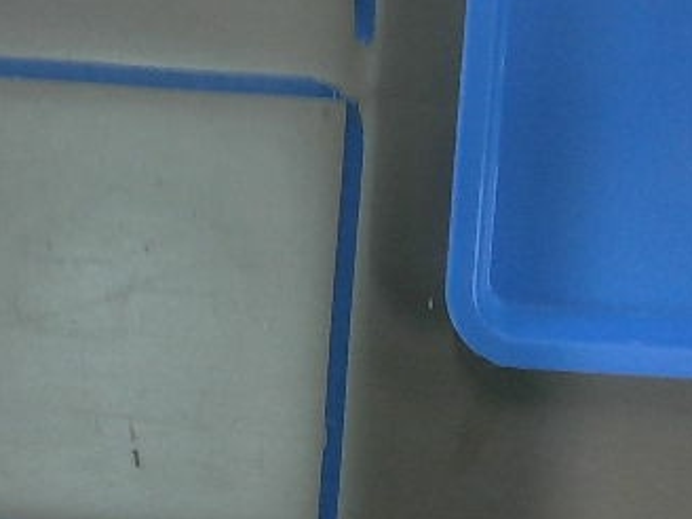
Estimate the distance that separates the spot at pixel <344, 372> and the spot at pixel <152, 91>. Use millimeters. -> 175mm
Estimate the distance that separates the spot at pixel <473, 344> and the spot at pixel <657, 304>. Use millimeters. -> 103mm
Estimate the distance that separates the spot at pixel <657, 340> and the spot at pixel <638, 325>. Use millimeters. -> 17mm
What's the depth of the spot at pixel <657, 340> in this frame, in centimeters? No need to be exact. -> 49cm
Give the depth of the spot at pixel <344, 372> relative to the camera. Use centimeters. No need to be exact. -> 51cm
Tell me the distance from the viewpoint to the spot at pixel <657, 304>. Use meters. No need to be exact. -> 0.51m
